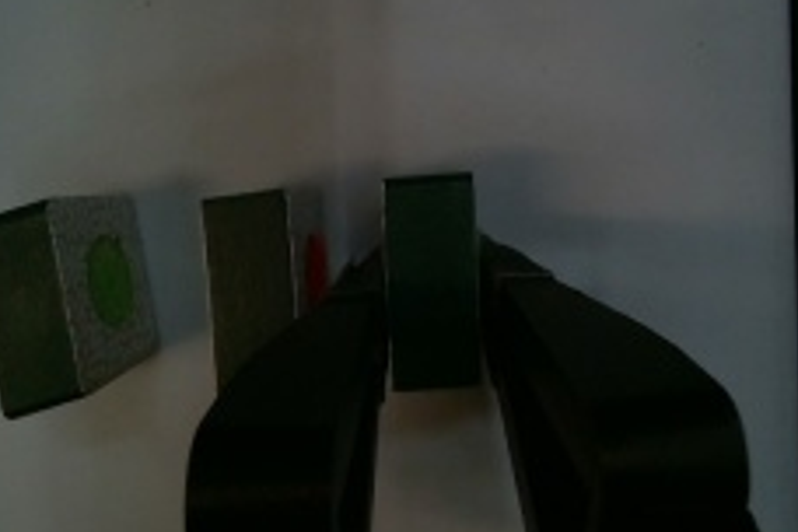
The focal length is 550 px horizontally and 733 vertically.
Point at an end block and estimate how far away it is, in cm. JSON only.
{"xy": [428, 267], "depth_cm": 12.0}
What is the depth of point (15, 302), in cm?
13.0
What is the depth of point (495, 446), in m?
0.156
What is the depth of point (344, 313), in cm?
10.5
